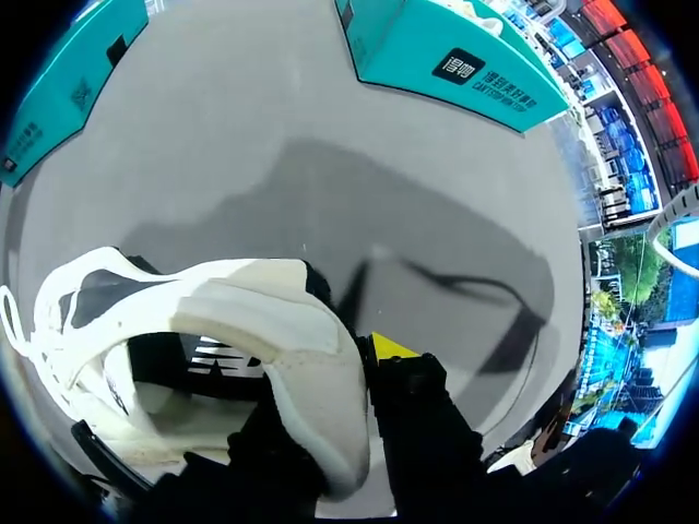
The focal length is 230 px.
proximity winner the point at column 294, row 179 vs the point at column 519, row 241: The point at column 294, row 179
proximity winner the point at column 340, row 250 vs the point at column 455, row 183: The point at column 340, row 250
proximity winner the point at column 438, row 106 vs the point at column 368, row 120: The point at column 368, row 120
lens-to-point at column 426, row 281 distance: 22.3cm
straight-line distance the point at column 519, row 241 to the point at column 340, row 250: 27.6cm
distance between the point at column 426, row 281 and the point at column 368, row 120: 18.2cm
